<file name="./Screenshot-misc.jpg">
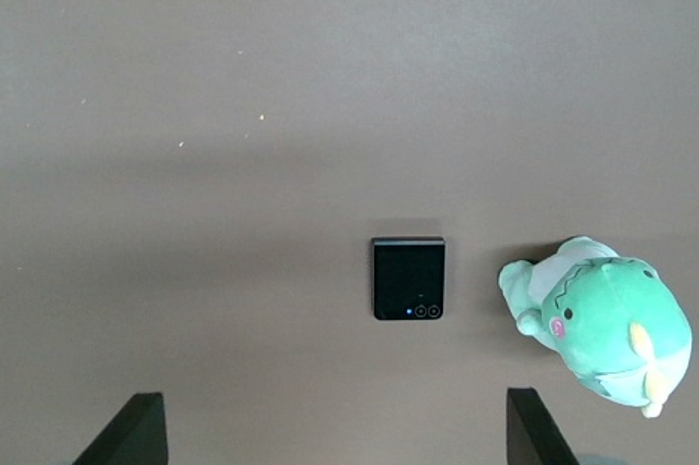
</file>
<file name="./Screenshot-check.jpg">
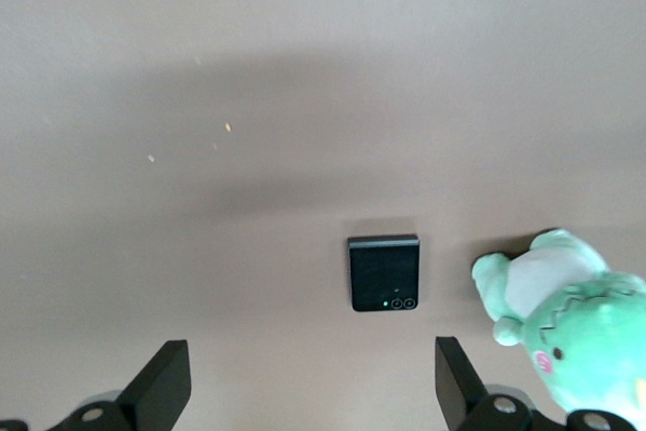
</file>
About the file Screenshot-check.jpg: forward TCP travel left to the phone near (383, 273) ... 25.7 cm
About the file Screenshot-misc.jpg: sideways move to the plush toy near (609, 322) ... Right: 18.2 cm
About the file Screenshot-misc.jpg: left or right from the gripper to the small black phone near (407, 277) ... Right
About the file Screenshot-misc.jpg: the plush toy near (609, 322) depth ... 41.4 cm
